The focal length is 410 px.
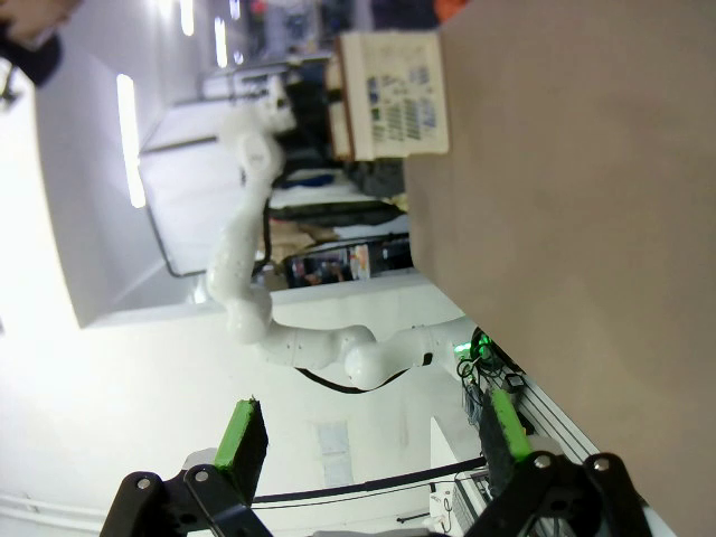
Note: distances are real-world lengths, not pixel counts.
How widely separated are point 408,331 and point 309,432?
3.407 ft

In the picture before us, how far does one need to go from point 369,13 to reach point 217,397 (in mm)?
2482

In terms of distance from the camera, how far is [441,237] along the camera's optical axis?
0.925 meters

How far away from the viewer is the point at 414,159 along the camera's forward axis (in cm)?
104.4

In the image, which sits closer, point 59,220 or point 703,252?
point 703,252

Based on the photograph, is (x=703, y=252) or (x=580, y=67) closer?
(x=703, y=252)

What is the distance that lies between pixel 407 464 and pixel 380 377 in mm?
1144

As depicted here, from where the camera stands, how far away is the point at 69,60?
1.879 metres

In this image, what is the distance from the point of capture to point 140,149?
2137 millimetres

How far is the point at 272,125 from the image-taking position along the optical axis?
86.3cm

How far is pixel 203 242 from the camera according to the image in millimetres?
2271

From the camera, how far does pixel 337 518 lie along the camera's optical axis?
6.592 ft

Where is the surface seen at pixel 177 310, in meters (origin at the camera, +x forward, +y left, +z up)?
(1.790, 0.873, -0.151)

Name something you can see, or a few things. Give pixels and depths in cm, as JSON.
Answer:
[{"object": "basket", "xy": [392, 94], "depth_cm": 71.6}]

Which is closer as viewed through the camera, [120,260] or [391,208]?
[391,208]

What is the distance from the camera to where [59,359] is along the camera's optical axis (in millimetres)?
1702

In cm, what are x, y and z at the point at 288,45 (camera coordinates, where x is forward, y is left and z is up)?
(239.5, 49.5, 156.0)

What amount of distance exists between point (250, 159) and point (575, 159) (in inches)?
27.87
